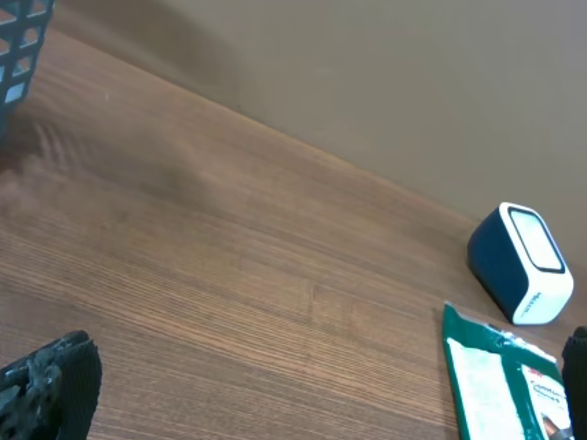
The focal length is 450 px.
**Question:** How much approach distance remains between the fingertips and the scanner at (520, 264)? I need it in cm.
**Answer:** 32.6

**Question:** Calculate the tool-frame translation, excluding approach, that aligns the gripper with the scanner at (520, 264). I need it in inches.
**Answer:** right: 7.9, down: 7.9

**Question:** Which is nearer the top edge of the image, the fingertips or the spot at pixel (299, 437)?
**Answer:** the fingertips

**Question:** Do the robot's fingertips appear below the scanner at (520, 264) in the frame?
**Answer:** yes

